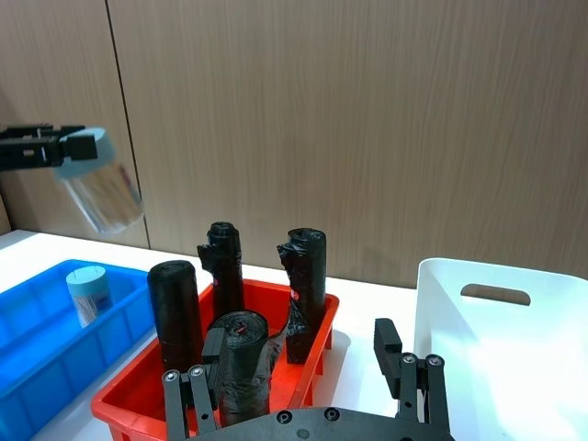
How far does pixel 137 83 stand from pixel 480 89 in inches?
21.87

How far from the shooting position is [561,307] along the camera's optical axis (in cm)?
43.3

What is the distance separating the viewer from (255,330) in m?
0.264

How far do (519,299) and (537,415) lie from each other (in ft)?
0.753

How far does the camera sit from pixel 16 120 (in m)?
0.752

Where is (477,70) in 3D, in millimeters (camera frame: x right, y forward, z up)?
(246, 478, 201)

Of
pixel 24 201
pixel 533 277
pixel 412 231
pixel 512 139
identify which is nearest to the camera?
pixel 533 277

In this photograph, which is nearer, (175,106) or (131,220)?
(131,220)

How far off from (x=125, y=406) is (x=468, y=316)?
0.419 m

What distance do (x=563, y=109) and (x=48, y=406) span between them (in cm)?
69.9

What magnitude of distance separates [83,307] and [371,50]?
1.761ft

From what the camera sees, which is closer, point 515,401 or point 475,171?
point 515,401

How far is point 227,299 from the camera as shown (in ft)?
1.552

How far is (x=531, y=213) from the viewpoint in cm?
52.2

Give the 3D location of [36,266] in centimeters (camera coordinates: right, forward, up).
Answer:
(-50.4, 70.5, -9.0)

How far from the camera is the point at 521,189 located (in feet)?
1.688

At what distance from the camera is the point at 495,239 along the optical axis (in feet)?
1.806

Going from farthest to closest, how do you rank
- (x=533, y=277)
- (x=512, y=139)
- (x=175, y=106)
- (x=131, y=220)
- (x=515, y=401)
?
(x=175, y=106) → (x=512, y=139) → (x=533, y=277) → (x=515, y=401) → (x=131, y=220)

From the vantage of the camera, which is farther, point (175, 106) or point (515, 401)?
point (175, 106)

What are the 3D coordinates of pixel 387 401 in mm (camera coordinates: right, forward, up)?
(107, 404, -203)

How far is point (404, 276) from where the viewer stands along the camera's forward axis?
618 millimetres

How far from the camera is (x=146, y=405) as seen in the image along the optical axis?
1.225 feet

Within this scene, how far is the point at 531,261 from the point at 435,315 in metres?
0.190
